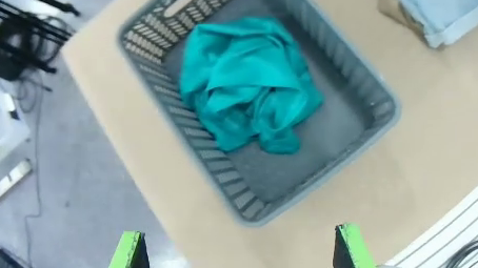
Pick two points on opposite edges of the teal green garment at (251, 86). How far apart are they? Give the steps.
True span ≈ 16.6 cm
Edges: (251, 18), (251, 140)
Span in pixels = 140 − 18 = 122 px
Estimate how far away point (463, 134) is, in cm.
48.2
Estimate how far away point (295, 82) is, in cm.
45.7
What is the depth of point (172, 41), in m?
0.56
